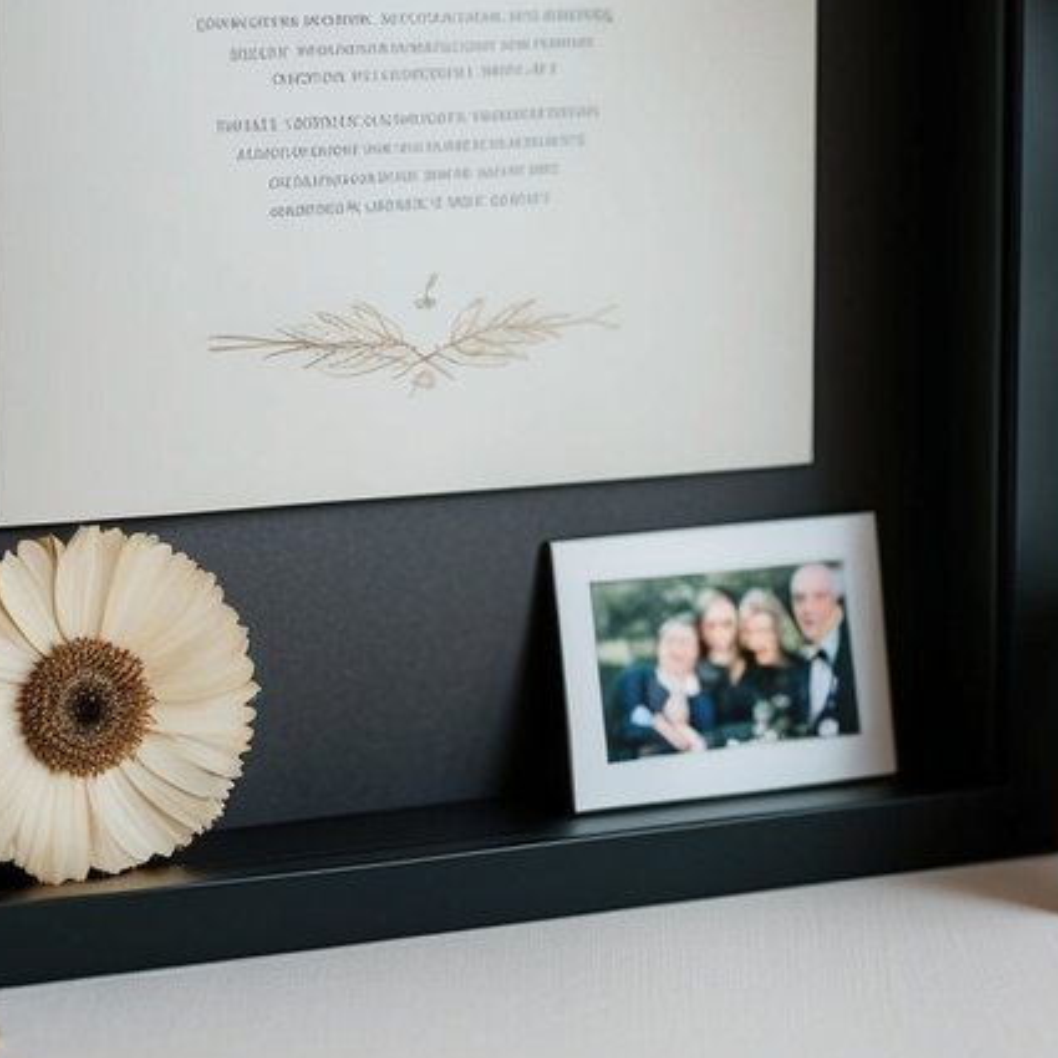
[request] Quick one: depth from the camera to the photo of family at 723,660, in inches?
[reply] 30.9 inches.
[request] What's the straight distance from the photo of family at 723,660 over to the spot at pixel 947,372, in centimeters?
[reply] 6.4 centimeters.
